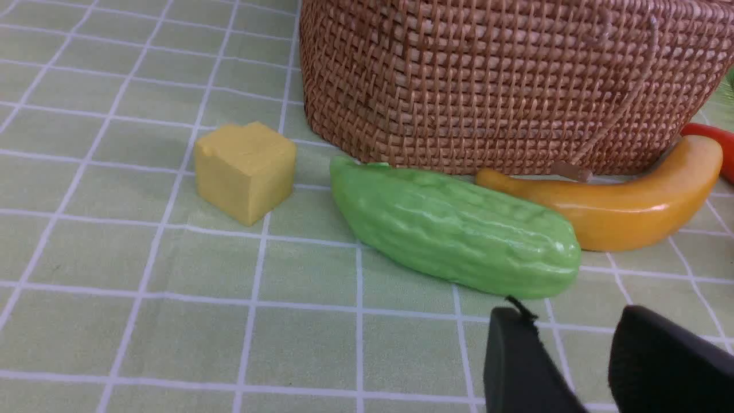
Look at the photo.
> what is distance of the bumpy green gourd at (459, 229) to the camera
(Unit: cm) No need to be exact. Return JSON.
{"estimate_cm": 23}
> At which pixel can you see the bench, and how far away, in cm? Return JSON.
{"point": null, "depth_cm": null}
